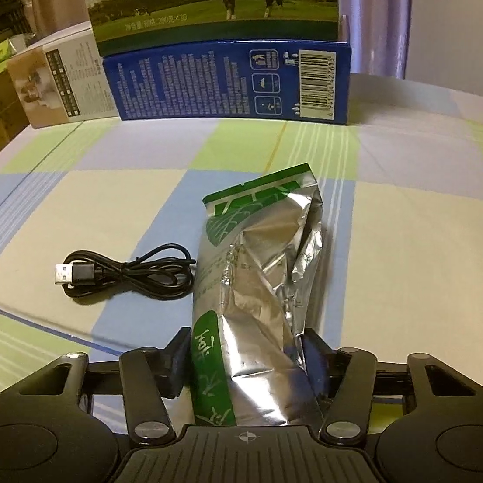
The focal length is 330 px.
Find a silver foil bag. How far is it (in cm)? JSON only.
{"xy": [261, 244], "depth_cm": 14.5}
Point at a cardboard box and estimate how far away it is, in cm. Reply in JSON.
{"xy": [59, 80], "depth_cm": 34.5}
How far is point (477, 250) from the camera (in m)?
0.197
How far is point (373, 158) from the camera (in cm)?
27.2
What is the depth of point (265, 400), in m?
0.101
